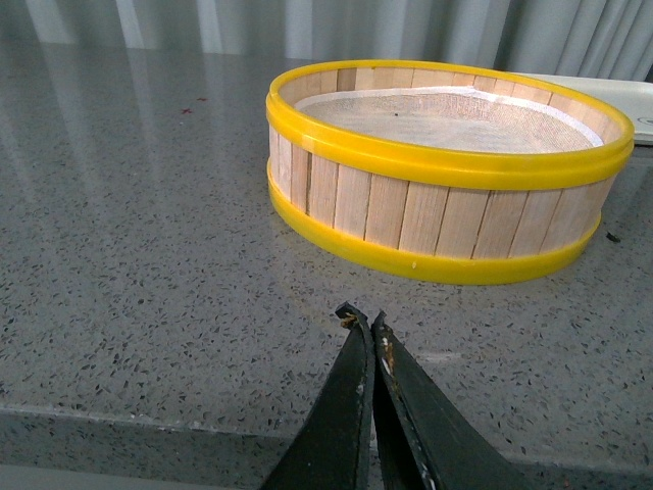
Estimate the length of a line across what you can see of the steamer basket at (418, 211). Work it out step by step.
True size ≈ 18.1 cm
Opposite edges: (270, 149), (606, 195)
Apparent size = √((606 - 270)² + (195 - 149)²) = 339 px
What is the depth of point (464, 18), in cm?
65.6
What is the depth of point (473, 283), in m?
0.20
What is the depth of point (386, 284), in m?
0.20
